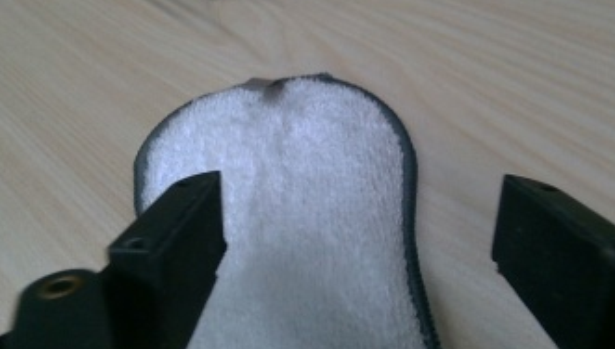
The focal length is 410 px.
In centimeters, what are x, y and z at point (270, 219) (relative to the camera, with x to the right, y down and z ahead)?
(-1.3, 1.6, 14.6)

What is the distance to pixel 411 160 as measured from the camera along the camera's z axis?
0.494 feet

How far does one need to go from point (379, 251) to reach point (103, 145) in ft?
0.39

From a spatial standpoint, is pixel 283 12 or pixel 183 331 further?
pixel 283 12

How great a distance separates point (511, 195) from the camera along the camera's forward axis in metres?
0.09

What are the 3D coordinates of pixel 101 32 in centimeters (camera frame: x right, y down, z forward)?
(-10.1, -7.0, 19.9)

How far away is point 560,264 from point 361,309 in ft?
0.22

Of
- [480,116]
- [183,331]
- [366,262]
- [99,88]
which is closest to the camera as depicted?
[183,331]

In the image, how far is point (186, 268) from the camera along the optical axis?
0.07 meters

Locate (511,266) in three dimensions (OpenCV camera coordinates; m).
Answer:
(0.046, 0.021, 0.089)

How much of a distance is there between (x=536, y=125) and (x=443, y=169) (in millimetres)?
42

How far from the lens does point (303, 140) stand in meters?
0.16

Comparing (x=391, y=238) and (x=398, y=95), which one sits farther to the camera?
(x=398, y=95)

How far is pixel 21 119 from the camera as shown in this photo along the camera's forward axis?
0.18 meters

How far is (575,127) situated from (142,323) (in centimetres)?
16.1

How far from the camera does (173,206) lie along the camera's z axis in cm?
7.9

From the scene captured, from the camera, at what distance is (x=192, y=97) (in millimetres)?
175

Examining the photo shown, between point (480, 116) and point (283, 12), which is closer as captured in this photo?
point (480, 116)

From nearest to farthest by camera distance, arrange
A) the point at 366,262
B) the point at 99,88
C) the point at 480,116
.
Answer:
the point at 366,262, the point at 480,116, the point at 99,88

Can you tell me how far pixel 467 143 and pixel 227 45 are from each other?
115mm

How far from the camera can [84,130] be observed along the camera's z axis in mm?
172

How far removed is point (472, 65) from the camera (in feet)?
0.56

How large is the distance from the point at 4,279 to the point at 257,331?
9.3cm
